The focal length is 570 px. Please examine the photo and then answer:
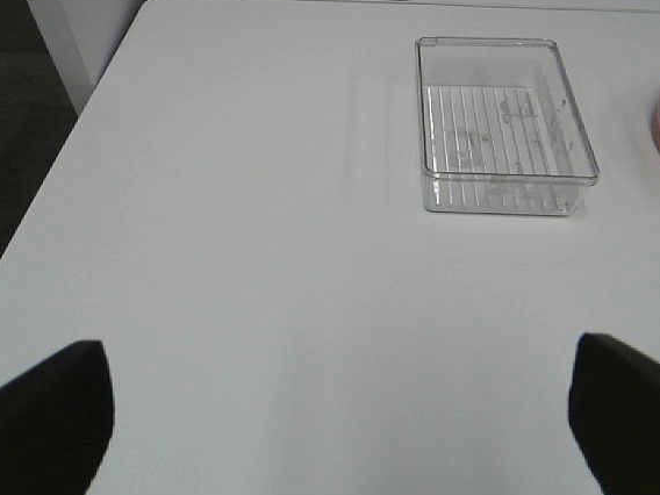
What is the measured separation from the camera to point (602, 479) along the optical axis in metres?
0.11

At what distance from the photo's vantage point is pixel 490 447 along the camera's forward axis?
353 millimetres

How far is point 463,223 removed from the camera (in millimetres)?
466

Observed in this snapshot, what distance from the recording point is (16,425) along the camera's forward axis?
90mm

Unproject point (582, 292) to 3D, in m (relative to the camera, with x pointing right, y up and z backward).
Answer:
(0.187, -0.033, -0.424)

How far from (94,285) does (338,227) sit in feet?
0.62

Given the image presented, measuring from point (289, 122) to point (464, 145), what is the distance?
0.542 feet

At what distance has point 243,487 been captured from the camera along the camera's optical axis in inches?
13.40

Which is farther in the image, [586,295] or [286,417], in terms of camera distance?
[586,295]

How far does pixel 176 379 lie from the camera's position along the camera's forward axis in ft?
1.25

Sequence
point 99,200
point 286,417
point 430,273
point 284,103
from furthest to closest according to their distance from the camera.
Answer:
1. point 284,103
2. point 99,200
3. point 430,273
4. point 286,417

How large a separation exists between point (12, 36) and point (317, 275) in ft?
6.69

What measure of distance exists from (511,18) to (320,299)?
0.45 m

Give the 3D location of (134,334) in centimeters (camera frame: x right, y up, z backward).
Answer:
(-13.5, -6.0, -40.4)

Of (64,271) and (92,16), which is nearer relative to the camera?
(64,271)

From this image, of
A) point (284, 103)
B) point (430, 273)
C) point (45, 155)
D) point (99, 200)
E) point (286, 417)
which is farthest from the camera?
point (45, 155)

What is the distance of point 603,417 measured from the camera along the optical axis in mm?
109

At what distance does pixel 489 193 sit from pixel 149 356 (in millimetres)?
283

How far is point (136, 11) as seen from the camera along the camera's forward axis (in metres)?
0.68

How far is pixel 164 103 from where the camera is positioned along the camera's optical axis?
561 mm

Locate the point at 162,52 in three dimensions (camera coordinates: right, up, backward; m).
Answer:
(-0.180, 0.209, -0.614)

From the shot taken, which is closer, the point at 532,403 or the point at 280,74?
the point at 532,403

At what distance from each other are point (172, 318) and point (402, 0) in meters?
0.48
